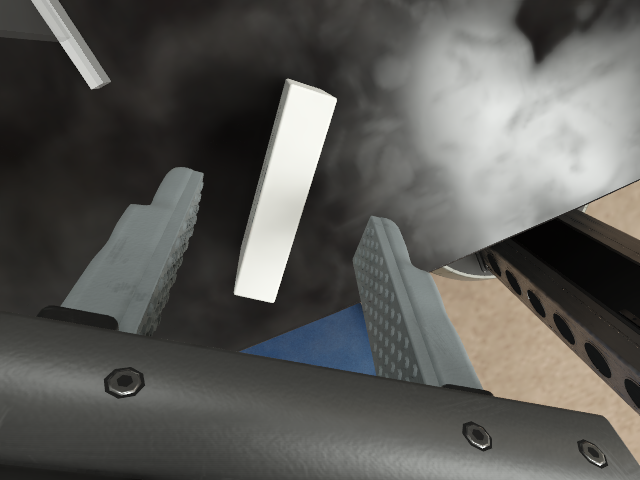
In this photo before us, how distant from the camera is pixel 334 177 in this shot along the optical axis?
22.5 centimetres

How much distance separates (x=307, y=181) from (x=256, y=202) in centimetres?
2.7

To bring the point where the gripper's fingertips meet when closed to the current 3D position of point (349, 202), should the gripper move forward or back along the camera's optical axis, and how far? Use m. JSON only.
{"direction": "forward", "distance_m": 0.079}

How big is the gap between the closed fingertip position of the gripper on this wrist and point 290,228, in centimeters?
2.6

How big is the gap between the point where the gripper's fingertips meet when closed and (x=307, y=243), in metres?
0.09

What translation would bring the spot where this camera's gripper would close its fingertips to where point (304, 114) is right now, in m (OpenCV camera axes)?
(0.007, -0.039, 0.010)

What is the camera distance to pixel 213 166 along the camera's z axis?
0.710ft

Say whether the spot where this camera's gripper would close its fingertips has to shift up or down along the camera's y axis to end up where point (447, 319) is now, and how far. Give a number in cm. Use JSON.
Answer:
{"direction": "down", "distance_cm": 2.8}

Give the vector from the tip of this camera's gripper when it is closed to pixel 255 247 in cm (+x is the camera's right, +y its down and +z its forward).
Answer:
(-1.4, 1.0, 2.8)

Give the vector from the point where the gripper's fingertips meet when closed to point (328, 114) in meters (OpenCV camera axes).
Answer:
(0.016, -0.039, 0.011)

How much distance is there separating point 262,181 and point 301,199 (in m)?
0.02

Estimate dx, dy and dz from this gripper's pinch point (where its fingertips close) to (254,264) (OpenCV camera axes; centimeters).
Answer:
(-1.5, 1.7, 3.1)

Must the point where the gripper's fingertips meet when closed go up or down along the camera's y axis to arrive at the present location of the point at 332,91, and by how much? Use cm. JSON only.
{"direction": "up", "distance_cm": 6.3}

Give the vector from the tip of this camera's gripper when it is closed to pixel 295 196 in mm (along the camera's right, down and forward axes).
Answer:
(3, -10, 21)

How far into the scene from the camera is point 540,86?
0.22 metres

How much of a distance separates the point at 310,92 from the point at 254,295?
8.6 centimetres

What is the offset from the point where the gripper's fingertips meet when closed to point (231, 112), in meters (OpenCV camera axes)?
(-0.029, -0.053, 0.056)

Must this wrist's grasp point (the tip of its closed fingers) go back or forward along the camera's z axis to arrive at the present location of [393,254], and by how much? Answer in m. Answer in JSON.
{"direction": "back", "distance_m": 0.019}

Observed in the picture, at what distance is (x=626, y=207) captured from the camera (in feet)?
4.67

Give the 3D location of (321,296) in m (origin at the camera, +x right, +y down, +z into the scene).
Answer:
(0.001, 0.032, 0.250)
